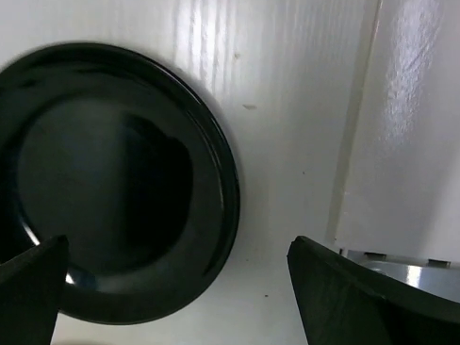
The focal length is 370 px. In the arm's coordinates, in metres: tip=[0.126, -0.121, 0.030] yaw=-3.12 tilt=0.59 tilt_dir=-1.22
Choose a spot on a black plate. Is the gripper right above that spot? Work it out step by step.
Black plate: pixel (90, 145)
Where the gripper would land: (196, 208)
Offset right in the image ≈ -0.054 m
Offset up in the image ≈ 0.031 m
Image right, in the arm's axes = (cos(yaw), sin(yaw)) = (cos(-3.12), sin(-3.12)) = (-1.000, -0.022)
Image up, in the arm's axes = (-sin(yaw), cos(yaw)) = (0.022, -1.000)
Move = offset right × image right + offset up × image up = -0.054 × (-1.000, -0.022) + 0.031 × (0.022, -1.000) = (0.055, -0.030) m
Target = tip + move = (0.126, -0.121) + (0.055, -0.030) = (0.181, -0.151) m
Length of the move = √(0.055² + (-0.030)²) = 0.063 m
Lined up (within 0.02 m)? 0.063 ≥ 0.02, so no
